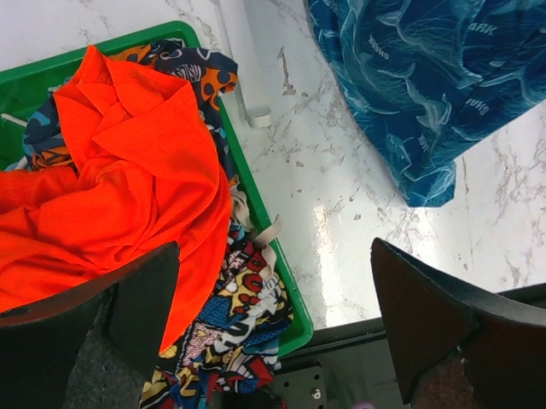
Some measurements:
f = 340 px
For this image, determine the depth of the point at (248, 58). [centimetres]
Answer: 39.8 cm
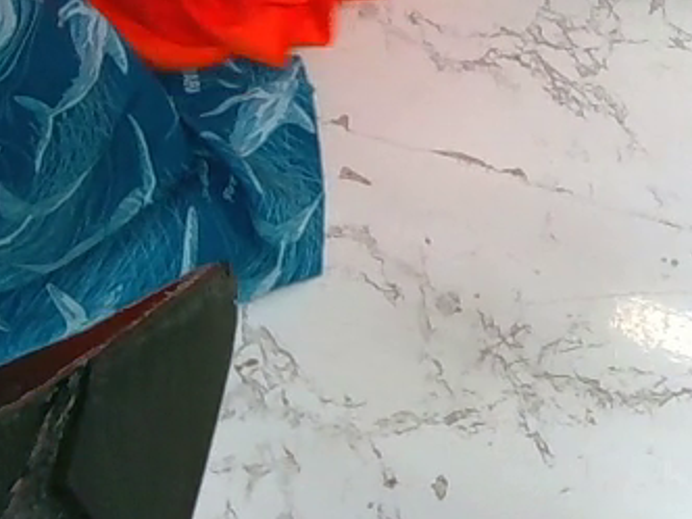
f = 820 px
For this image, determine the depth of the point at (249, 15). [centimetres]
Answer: 47.1 cm
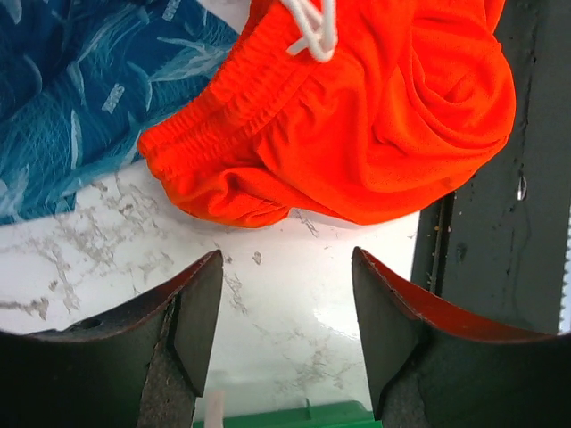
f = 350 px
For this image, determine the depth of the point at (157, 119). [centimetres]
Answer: 29.9 cm
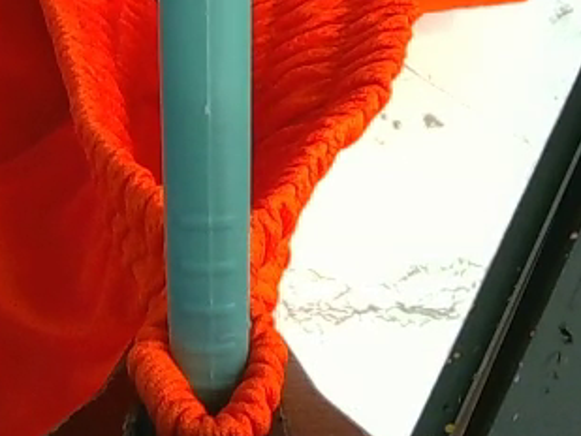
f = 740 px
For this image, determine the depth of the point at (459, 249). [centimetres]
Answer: 28.4 cm
